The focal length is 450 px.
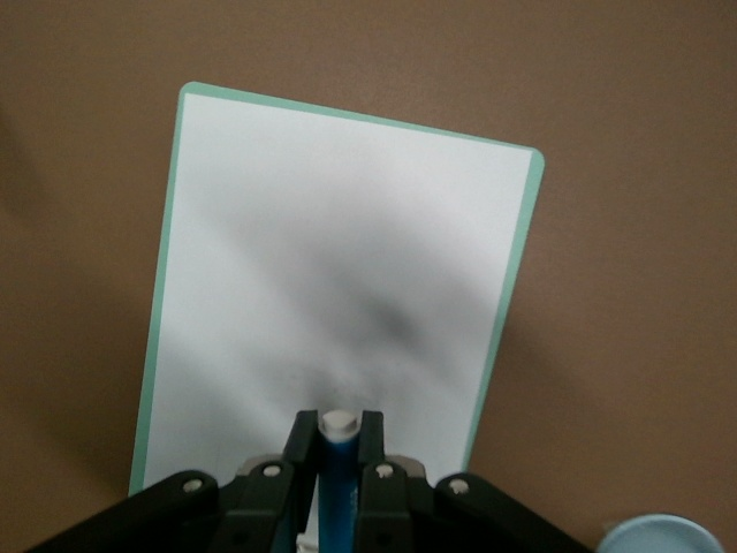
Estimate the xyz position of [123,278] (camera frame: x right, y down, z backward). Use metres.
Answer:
(-0.162, 0.000, -0.290)

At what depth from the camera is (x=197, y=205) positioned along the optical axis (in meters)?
0.278

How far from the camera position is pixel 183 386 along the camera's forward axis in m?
0.296

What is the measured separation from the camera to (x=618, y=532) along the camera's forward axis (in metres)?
0.281

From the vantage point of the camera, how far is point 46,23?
27.2cm

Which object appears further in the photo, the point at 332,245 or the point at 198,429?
the point at 198,429

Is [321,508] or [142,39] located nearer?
[321,508]

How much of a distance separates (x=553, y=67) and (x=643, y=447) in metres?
0.238

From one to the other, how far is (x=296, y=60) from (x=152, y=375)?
0.222 m

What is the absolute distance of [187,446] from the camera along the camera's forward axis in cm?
30.1

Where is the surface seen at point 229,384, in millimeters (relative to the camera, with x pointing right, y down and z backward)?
(-93, 70, -293)

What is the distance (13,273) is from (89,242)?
0.197ft

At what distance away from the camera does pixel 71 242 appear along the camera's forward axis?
290 millimetres

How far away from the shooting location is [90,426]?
0.308 m

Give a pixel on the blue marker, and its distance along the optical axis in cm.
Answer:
(337, 484), 15.3 cm

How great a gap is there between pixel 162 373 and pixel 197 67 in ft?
0.645

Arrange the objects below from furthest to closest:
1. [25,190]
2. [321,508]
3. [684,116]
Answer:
[25,190]
[684,116]
[321,508]

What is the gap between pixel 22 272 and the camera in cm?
29.6
